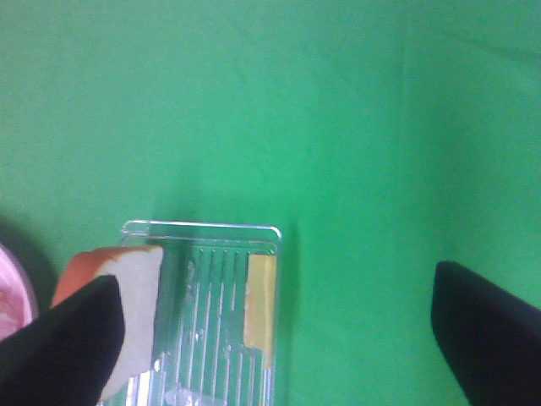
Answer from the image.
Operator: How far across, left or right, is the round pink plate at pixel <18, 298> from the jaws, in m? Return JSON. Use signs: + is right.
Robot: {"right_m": -0.216}
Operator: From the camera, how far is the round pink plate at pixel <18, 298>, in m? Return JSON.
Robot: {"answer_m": 0.373}
